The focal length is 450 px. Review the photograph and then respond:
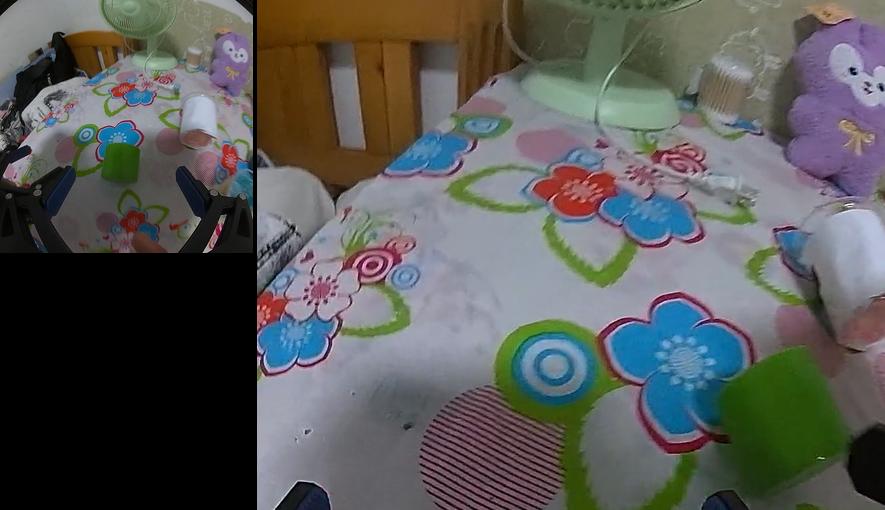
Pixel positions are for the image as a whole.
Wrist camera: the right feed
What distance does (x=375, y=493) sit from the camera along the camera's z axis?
0.443 ft

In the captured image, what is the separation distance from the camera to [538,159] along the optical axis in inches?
13.40

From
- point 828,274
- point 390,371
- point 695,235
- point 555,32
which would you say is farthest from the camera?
point 555,32

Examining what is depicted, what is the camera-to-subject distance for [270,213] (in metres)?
0.413

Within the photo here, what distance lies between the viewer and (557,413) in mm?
178

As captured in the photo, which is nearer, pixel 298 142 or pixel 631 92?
pixel 631 92

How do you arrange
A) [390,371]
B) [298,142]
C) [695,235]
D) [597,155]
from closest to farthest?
[390,371] < [695,235] < [597,155] < [298,142]

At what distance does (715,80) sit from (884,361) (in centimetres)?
36.5

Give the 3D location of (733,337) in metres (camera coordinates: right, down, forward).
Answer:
(0.091, 0.042, 0.232)

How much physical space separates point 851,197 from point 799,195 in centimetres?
11.3

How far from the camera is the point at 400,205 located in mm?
272

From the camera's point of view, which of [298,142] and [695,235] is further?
[298,142]

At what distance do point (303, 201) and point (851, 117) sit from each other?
0.636 m

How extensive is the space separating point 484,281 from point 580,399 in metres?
0.083

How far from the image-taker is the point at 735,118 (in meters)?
0.515

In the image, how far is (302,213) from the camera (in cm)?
45.1

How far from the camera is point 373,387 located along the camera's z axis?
0.170m

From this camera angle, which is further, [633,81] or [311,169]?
[311,169]

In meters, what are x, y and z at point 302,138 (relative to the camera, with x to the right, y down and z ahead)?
(-0.454, -0.232, 0.663)

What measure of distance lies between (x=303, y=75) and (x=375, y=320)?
1.994ft

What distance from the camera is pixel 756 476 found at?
0.153 m

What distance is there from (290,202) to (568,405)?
0.441 meters

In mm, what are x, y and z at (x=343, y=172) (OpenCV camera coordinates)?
(-383, -160, 693)
